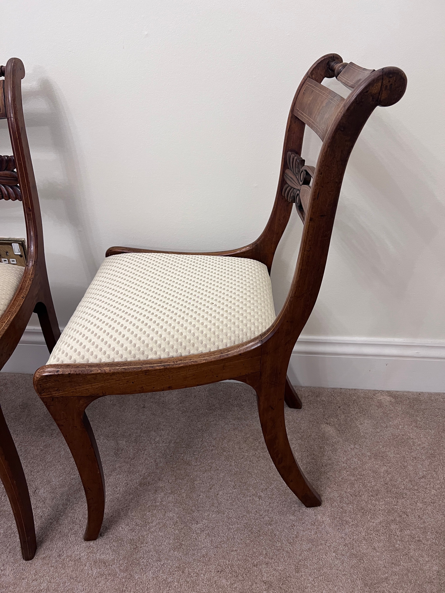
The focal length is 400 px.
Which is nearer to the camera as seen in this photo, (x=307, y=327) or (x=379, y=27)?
(x=379, y=27)

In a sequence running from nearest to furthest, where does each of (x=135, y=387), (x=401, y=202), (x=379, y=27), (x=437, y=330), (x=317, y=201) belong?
(x=317, y=201)
(x=135, y=387)
(x=379, y=27)
(x=401, y=202)
(x=437, y=330)

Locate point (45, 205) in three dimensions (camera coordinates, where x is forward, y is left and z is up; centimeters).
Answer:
(108, 48, 25)

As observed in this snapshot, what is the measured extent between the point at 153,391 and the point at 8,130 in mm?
645

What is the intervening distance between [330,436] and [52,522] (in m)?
0.73

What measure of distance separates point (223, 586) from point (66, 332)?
1.95 ft

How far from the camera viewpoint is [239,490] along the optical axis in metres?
0.99

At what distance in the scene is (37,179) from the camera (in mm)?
1043

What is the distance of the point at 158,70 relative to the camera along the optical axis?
902 mm

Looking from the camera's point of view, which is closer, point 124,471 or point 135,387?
point 135,387

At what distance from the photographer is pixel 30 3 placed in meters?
0.85

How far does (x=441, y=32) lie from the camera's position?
2.74 ft

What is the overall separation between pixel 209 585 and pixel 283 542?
18 centimetres

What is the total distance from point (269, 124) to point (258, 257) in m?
0.31

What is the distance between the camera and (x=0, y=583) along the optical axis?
32.4 inches

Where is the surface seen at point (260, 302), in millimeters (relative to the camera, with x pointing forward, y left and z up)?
(801, -75, -12)

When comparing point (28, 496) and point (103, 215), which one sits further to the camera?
point (103, 215)

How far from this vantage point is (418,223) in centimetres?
103

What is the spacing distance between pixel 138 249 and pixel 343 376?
740 millimetres

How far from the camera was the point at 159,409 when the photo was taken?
3.99 feet

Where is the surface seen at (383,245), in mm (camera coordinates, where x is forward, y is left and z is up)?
(1066, -425, 134)

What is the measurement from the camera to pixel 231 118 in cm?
94

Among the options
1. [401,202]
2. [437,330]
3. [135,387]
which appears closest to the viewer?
[135,387]
